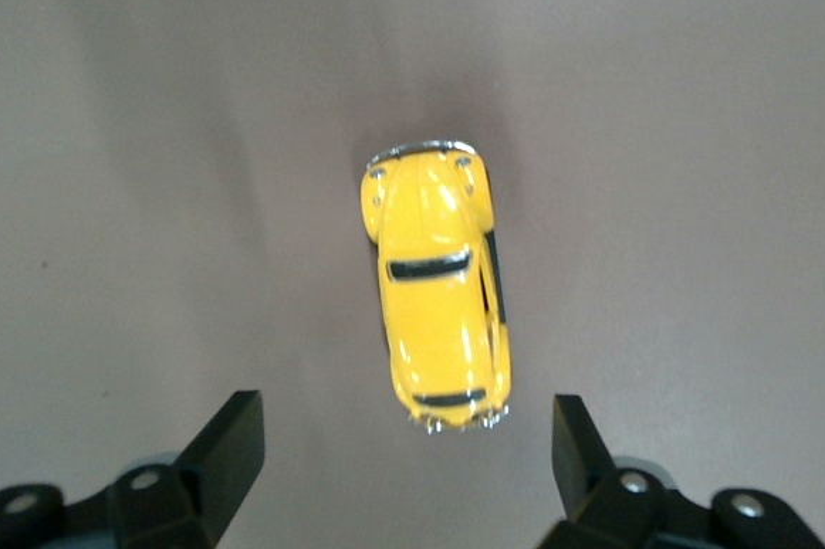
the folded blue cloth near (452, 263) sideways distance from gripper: not found
car pixel: (435, 301)
